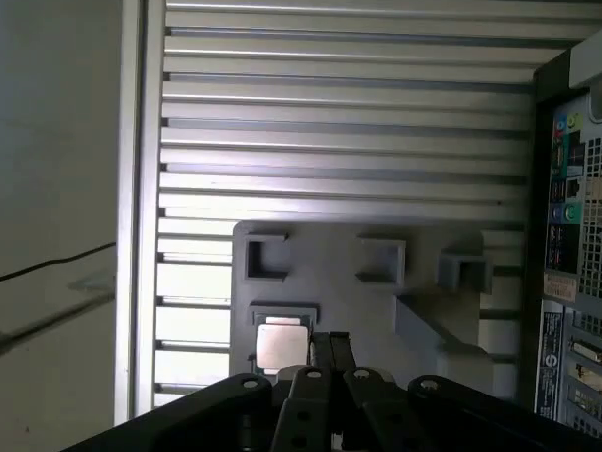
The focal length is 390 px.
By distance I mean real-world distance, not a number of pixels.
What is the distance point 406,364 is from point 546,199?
18.2cm

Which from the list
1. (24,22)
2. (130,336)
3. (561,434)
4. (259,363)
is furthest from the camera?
(24,22)

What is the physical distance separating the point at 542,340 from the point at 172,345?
0.320 m

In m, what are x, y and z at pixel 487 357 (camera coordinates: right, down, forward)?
(0.097, 0.068, 0.202)

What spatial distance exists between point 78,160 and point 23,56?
0.356 metres

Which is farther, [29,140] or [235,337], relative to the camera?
[29,140]

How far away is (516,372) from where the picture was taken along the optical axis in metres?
0.346

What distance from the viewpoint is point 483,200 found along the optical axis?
1.128ft

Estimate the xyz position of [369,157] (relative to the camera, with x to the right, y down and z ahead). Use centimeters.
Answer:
(6.0, -6.0, 34.4)

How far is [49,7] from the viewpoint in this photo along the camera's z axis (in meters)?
1.170

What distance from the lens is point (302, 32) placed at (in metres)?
0.342

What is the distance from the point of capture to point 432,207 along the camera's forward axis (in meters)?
0.345

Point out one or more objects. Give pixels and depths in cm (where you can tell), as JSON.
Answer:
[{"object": "bright square", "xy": [281, 345], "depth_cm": 32.7}, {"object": "cable", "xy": [31, 269]}]

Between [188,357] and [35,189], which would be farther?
[35,189]

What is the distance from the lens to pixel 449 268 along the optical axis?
31.4 cm

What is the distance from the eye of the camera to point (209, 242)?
1.140 feet

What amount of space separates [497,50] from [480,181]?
0.378 ft

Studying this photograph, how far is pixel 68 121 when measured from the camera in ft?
3.872
